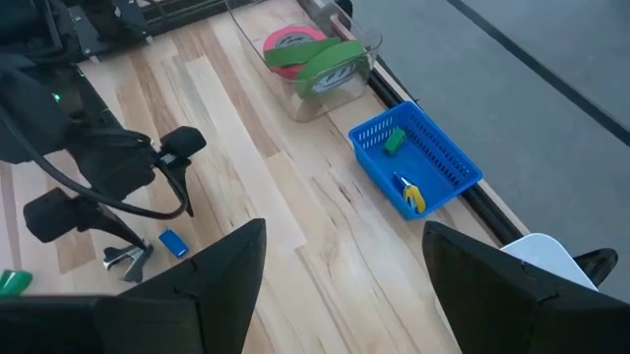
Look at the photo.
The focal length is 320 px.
- With 12 o'clock as straight ahead, which is closer to the direction of the blue basket at pixel (431, 162) for a viewer at the camera looking where it looks: 9 o'clock or 3 o'clock?
- 3 o'clock.
- Should a rope on the blue basket at pixel (431, 162) be pulled rightwards to centre it in the frame?
- No.
